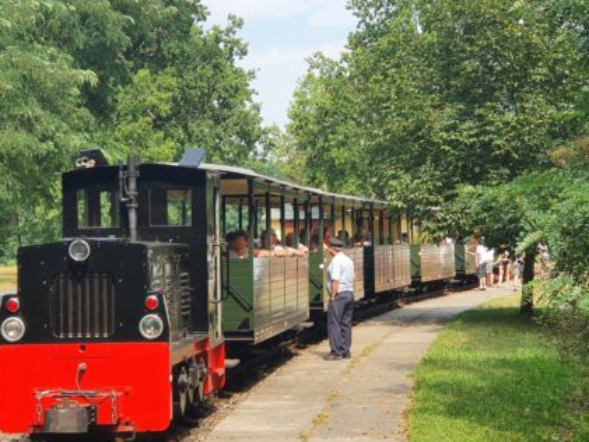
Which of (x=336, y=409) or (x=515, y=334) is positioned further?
(x=515, y=334)

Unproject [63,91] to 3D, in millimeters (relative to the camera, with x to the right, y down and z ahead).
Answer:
(-5769, -3233, 28576)

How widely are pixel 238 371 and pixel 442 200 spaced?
29.0 feet

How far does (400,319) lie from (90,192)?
1445cm

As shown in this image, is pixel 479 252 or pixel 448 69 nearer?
pixel 448 69

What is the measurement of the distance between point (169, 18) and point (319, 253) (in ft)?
103

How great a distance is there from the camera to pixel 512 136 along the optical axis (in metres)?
23.6

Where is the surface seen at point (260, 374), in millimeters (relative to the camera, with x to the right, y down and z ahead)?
(-496, 2258, 16997)

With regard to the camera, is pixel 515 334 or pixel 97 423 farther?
pixel 515 334

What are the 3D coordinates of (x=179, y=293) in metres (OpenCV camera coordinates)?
(-1.25, 0.78, 12.51)

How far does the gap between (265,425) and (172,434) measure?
1024 mm

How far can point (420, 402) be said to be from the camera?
13.3 metres

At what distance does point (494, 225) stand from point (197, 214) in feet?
28.7

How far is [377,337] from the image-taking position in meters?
22.0

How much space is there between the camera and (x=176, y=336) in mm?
11859

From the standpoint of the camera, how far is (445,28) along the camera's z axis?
24840mm

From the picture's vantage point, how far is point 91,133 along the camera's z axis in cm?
3407

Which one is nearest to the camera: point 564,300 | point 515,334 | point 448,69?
point 564,300

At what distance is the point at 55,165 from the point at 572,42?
19.8 metres

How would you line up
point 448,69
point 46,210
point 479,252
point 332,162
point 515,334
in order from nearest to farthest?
point 515,334 < point 448,69 < point 46,210 < point 479,252 < point 332,162

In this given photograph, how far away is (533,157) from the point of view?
23.8 meters

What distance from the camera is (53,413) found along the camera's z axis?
10.4m

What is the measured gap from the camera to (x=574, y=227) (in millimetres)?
9263
